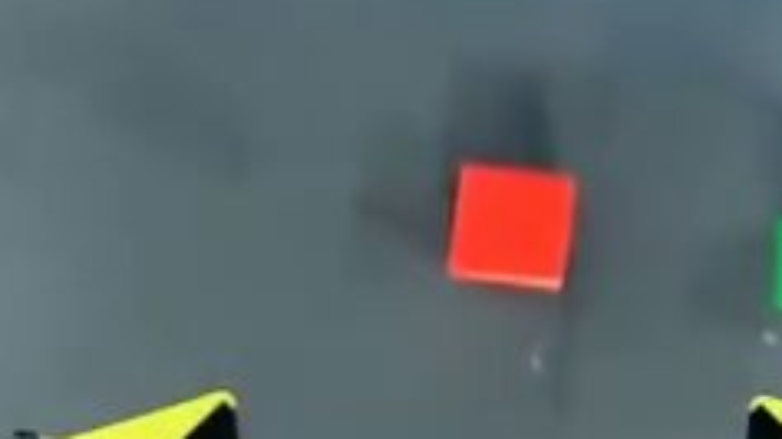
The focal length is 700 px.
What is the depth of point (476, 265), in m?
0.182
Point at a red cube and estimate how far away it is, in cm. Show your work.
Position in the image: (516, 216)
Edge pixels: (453, 220), (571, 235)
Size in pixels = √((571 − 453)² + (235 − 220)²) = 119 px
True size ≈ 3.1 cm
Depth = focal length × true size ÷ size in pixels = 700 × 3.1 ÷ 119 = 18.2 cm
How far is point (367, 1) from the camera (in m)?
0.219
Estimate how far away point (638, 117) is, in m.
0.217
